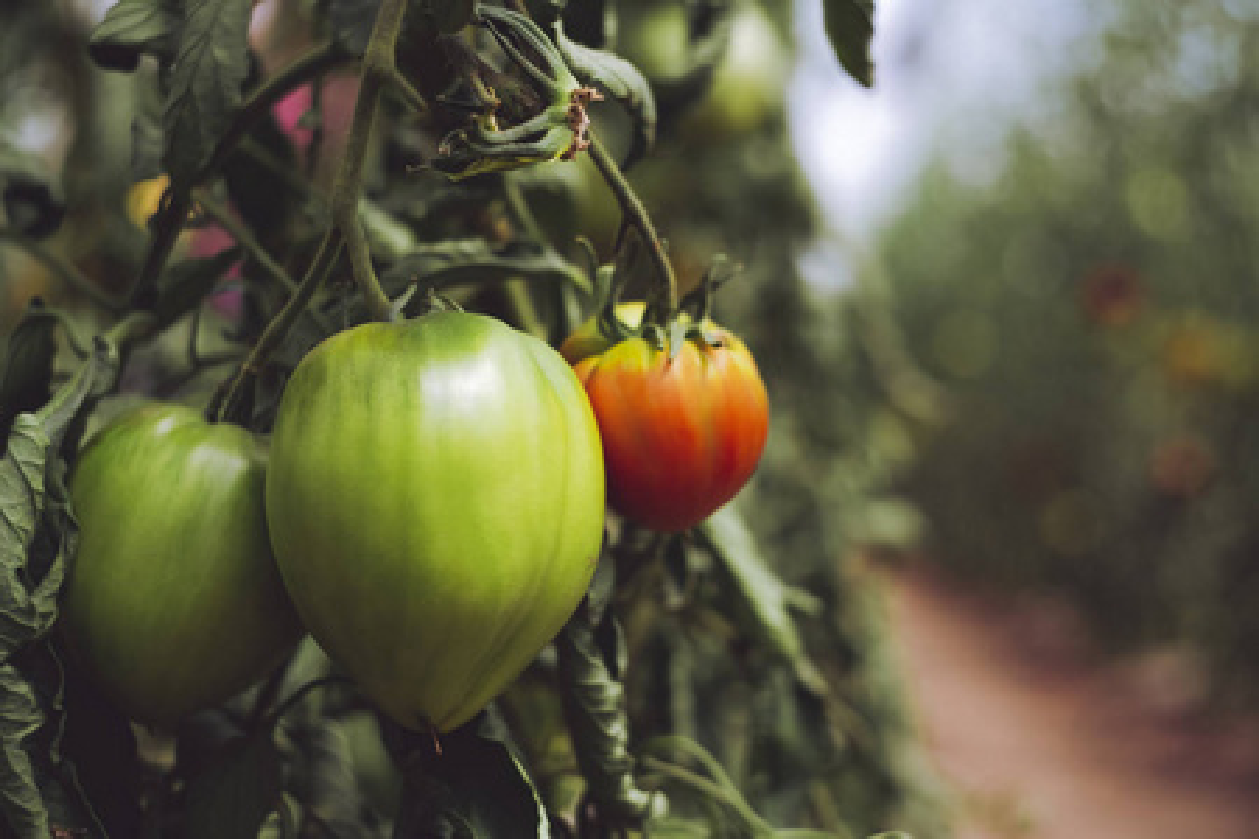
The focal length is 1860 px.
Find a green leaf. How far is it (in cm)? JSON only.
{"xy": [600, 703], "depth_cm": 46.4}
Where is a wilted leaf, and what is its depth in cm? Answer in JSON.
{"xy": [762, 591], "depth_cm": 55.8}
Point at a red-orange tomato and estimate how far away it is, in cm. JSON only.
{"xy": [672, 423], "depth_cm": 44.3}
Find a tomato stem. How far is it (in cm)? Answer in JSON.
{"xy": [647, 233], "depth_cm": 44.7}
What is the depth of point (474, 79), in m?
0.401
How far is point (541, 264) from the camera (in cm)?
49.6
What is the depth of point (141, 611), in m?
0.422
